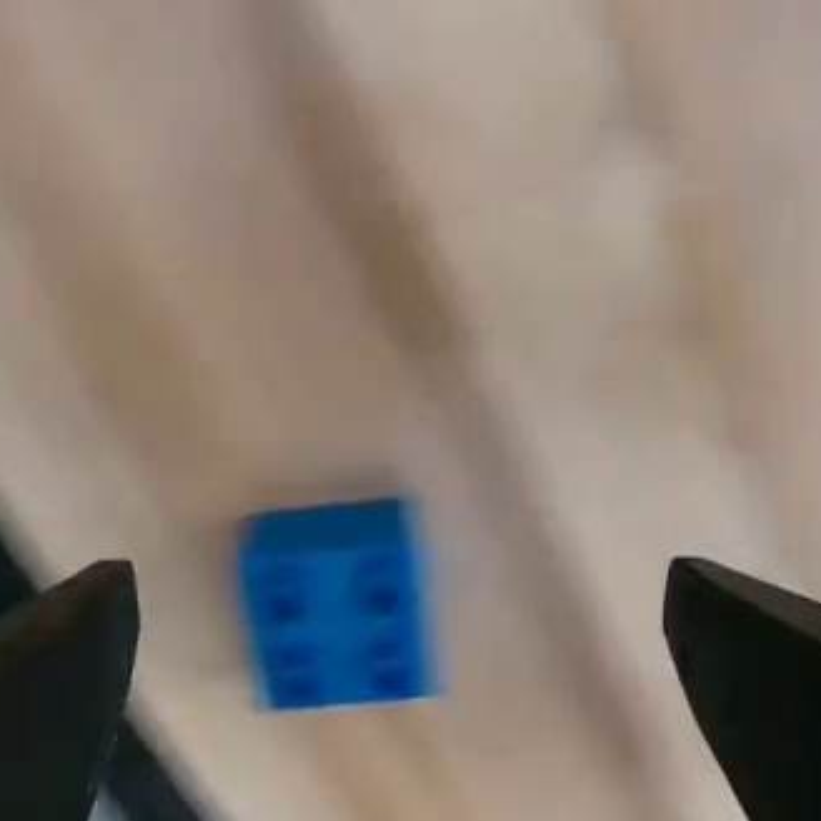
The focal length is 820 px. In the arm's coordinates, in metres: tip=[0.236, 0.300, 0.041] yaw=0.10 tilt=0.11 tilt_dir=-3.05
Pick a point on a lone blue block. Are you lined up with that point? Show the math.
Lone blue block: at (336, 601)
Spot straight below the gripper: (417, 463)
Offset right in the image: about -0.013 m
Offset up in the image: about -0.019 m
Image right, in the arm's axes = (cos(yaw), sin(yaw)) = (cos(0.10), sin(0.10)) = (0.995, 0.100)
Image up, in the arm's axes = (-sin(yaw), cos(yaw)) = (-0.100, 0.995)
Move = offset right * image right + offset up * image up = -0.013 * (0.995, 0.100) + (-0.019) * (-0.100, 0.995) = (-0.011, -0.020) m
Goal = tip + move = (0.236, 0.300) + (-0.011, -0.020) = (0.225, 0.280) m
Distance to move = sqrt((-0.011)^2 + (-0.020)^2) = 0.023 m
Lined up (within 0.02 m)? 0.023 >= 0.02, so no
